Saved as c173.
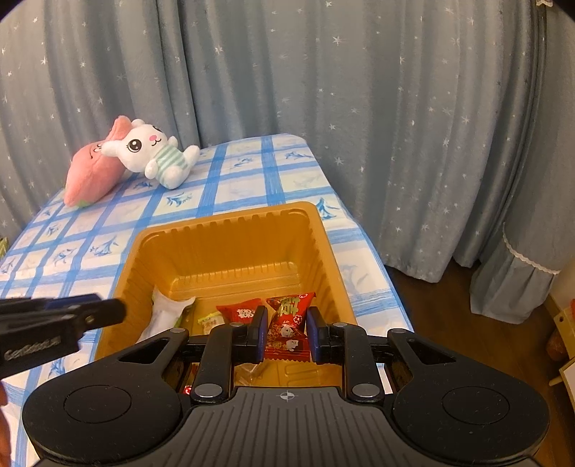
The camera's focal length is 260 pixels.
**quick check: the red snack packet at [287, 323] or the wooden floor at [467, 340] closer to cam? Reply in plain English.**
Of the red snack packet at [287, 323] and the wooden floor at [467, 340], the lower depth value goes to the red snack packet.

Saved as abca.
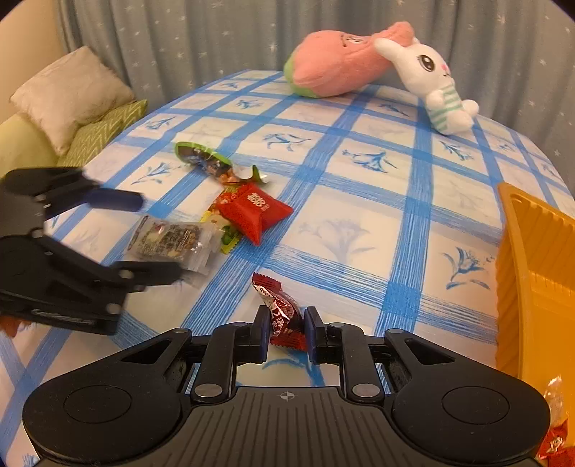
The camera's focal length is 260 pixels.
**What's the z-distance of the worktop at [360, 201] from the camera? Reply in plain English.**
The camera sees the worktop at [360, 201] at a depth of 245 millimeters.

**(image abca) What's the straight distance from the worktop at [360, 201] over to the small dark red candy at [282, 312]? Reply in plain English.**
Measured in 3D, the distance from the worktop at [360, 201] to the small dark red candy at [282, 312] is 151 millimeters.

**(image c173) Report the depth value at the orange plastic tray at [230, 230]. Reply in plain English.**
The distance from the camera to the orange plastic tray at [230, 230] is 294 millimeters.

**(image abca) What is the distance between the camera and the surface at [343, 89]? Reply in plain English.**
The depth of the surface at [343, 89] is 392 millimeters.

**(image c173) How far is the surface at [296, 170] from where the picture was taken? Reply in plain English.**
Looking through the camera, the surface at [296, 170] is about 491 millimeters away.

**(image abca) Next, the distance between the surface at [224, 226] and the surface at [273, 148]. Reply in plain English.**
Between the surface at [224, 226] and the surface at [273, 148], the distance is 148 millimeters.

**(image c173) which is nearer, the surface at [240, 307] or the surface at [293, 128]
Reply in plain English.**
Checking the surface at [240, 307] against the surface at [293, 128], the one with less depth is the surface at [240, 307].

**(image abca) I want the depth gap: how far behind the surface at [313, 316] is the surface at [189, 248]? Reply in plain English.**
The depth of the surface at [189, 248] minus the depth of the surface at [313, 316] comes out to 64 millimeters.

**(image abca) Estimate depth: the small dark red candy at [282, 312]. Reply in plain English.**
The z-distance from the camera to the small dark red candy at [282, 312] is 136 millimeters.

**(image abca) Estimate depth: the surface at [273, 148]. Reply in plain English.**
The range from the camera to the surface at [273, 148] is 307 millimeters.

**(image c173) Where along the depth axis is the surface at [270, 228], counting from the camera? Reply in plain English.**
From where the picture was taken, the surface at [270, 228] is about 299 millimeters away.

